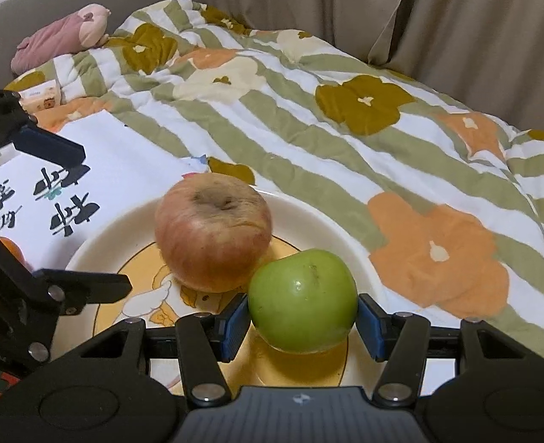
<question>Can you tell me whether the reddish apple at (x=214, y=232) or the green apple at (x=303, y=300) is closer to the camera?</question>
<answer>the green apple</answer>
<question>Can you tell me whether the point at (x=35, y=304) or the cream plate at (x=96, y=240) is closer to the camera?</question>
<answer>the point at (x=35, y=304)</answer>
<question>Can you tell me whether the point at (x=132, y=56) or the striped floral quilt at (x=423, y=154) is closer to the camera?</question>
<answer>the striped floral quilt at (x=423, y=154)</answer>
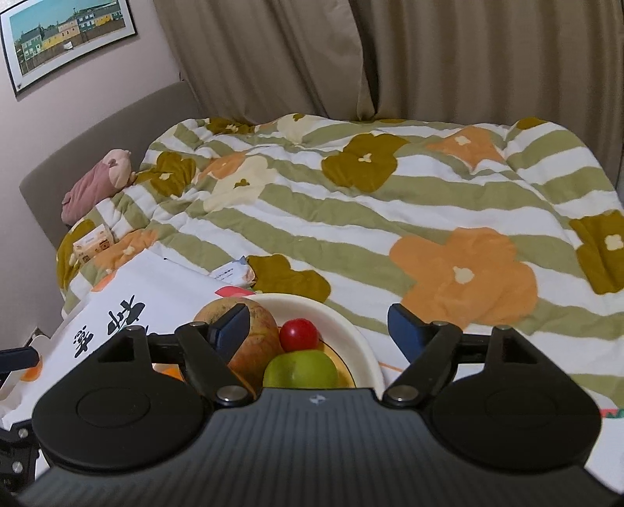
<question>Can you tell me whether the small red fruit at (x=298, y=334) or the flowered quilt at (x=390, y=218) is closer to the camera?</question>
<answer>the small red fruit</answer>
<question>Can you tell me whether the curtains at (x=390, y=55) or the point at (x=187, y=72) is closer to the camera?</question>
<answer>the curtains at (x=390, y=55)</answer>
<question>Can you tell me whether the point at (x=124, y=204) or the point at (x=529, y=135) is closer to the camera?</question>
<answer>the point at (x=529, y=135)</answer>
